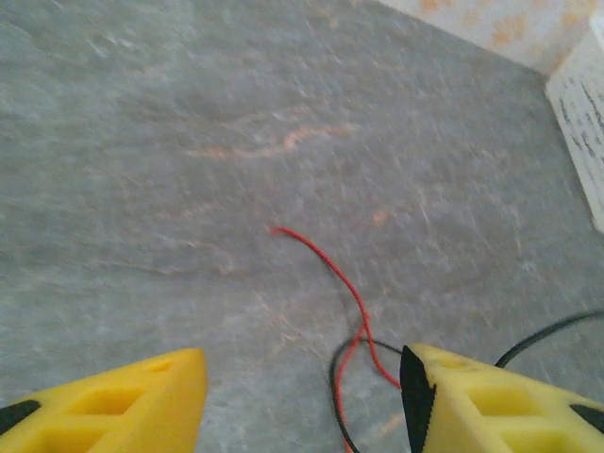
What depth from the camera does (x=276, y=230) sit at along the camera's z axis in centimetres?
31.1

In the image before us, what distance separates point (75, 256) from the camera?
9.57 inches

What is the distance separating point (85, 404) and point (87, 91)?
291 millimetres

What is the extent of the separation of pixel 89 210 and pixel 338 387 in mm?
221

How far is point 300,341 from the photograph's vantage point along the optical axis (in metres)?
0.282

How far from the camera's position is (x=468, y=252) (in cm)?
39.3

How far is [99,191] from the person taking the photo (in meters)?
0.265

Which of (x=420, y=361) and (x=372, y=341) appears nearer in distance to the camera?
(x=420, y=361)

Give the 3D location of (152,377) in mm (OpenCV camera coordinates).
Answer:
(-29, 30, 74)

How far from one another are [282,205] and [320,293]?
8.2cm

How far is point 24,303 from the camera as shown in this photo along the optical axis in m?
0.222

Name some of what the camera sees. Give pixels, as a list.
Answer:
- red cable [335,269]

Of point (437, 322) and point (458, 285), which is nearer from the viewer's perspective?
point (437, 322)

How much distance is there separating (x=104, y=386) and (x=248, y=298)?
0.208 metres

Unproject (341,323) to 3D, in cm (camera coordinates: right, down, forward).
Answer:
(3.6, 7.8, 30.2)

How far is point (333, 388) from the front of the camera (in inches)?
10.93

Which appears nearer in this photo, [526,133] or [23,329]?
[23,329]

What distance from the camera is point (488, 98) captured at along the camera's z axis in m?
0.532
